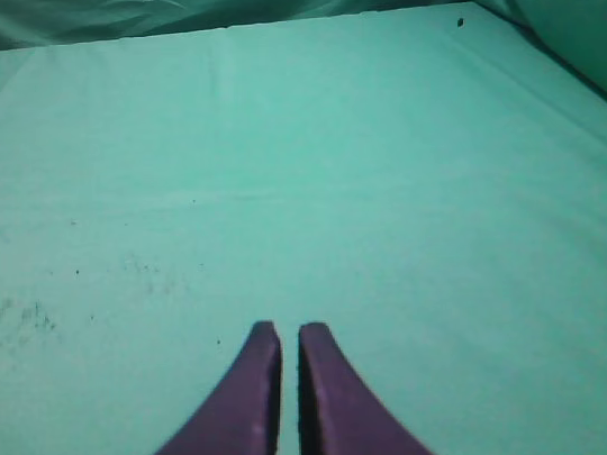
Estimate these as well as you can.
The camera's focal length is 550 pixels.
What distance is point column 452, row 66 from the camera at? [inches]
21.4 in from the camera.
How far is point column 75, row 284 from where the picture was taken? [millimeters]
About 346 mm.
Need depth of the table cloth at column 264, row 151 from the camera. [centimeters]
The camera is 45.0 cm from the table cloth at column 264, row 151.
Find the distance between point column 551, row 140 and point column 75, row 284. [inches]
Looks like 14.1 in.
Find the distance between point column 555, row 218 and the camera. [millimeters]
Roughly 359 mm from the viewpoint.
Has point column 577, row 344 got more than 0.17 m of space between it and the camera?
yep
